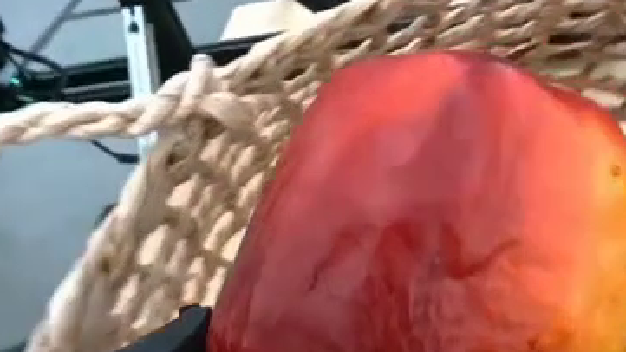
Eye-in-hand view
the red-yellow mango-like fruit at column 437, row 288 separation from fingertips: 3.3 cm
